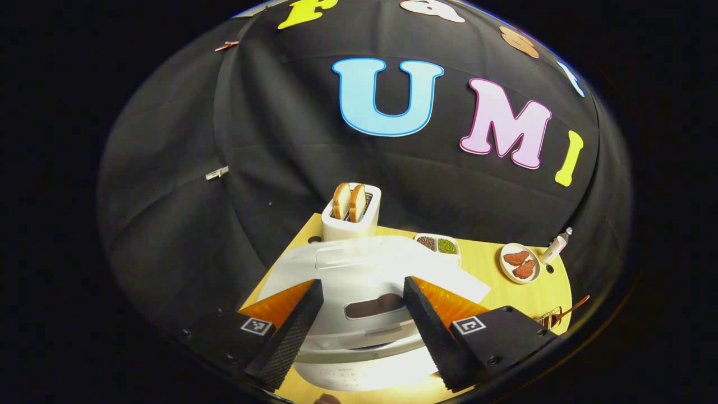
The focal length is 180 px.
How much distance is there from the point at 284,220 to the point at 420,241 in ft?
1.964

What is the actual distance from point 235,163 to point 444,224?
34.83 inches

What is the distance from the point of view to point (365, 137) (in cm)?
52.3

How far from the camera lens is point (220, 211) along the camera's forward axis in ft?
1.960

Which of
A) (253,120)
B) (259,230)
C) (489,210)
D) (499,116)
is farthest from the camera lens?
(259,230)

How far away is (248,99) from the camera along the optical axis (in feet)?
1.462

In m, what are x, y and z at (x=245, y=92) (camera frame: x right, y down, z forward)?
(-0.429, -0.483, 0.424)

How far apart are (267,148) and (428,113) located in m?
0.567

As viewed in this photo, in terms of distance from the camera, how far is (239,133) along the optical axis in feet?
1.700

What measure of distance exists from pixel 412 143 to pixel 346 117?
22.1 cm

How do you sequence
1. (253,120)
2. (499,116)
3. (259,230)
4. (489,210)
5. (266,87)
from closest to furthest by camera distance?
1. (499,116)
2. (266,87)
3. (253,120)
4. (489,210)
5. (259,230)

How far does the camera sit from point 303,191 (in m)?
0.680

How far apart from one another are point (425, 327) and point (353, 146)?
56.2cm

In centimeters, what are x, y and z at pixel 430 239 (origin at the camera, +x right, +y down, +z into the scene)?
(24.0, 12.7, 58.4)

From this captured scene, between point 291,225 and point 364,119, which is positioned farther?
point 291,225

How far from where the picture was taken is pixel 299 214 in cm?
75.2

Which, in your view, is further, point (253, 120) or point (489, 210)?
point (489, 210)

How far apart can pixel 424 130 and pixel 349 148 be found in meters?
0.250

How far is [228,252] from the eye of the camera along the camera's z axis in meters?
0.662

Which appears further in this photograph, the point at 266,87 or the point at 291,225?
the point at 291,225

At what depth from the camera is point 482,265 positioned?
0.481 m

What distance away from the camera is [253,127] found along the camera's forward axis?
1.692 ft

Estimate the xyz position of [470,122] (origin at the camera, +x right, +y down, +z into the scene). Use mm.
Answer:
(334, -293, 416)
